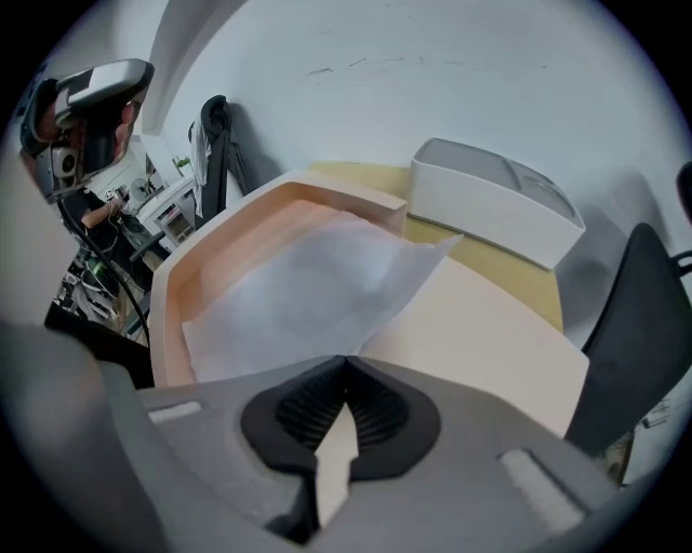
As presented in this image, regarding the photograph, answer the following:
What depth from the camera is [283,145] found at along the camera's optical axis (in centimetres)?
46.9

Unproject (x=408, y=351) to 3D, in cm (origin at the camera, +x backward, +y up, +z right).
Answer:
(-13.9, -7.1, 5.7)

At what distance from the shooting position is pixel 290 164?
530 millimetres

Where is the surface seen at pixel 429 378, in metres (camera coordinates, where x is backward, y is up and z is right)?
(-0.075, -0.056, 0.045)

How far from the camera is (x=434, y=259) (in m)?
0.19

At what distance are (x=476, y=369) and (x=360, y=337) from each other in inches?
4.57

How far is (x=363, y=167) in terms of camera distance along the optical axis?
0.39m

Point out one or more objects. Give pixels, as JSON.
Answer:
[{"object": "paper", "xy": [307, 285]}]

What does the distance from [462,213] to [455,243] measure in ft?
0.14

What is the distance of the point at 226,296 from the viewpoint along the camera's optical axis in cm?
19.6

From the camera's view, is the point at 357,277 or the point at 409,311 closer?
the point at 409,311

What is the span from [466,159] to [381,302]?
25.7 cm

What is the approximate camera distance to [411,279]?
0.18 m

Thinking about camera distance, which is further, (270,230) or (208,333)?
(270,230)

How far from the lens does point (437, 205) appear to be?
0.20 metres

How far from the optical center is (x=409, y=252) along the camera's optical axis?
0.654ft

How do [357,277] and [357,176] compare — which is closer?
[357,277]

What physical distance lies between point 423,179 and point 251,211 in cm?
25.7
